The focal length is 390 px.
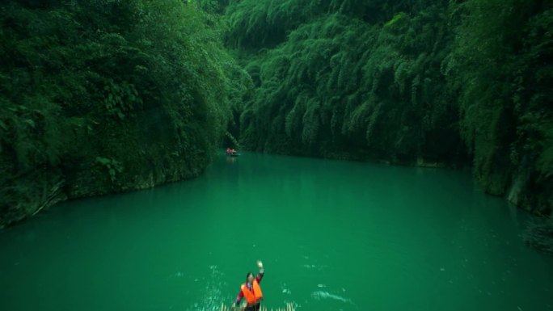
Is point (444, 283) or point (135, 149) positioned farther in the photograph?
point (135, 149)

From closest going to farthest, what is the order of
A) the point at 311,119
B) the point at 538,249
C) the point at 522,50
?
the point at 538,249 < the point at 522,50 < the point at 311,119

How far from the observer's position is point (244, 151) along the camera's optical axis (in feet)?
109

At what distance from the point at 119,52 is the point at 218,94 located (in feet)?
17.3

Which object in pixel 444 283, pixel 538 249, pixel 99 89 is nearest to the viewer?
pixel 444 283

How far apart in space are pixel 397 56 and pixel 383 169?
645 centimetres

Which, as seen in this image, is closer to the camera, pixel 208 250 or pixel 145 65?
pixel 208 250

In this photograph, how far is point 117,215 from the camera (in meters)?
9.88

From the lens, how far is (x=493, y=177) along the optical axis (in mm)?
12820

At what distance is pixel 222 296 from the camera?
565 cm

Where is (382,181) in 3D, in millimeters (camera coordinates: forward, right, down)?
(17000, 4583, 1124)

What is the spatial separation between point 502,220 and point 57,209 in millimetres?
11237

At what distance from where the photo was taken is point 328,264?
6984 mm

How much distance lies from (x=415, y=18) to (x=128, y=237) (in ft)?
66.8

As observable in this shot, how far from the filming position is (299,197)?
13297 mm

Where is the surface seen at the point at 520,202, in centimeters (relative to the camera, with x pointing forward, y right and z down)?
(1094, 681, 131)

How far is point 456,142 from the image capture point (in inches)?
857

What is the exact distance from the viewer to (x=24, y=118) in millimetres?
8188

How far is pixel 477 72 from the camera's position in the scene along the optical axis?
1101 cm

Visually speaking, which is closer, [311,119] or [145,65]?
[145,65]

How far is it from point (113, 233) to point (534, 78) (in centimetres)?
998

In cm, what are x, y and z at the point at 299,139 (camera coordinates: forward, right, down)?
(2934, 173, -121)

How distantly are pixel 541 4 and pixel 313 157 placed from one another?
65.8 ft
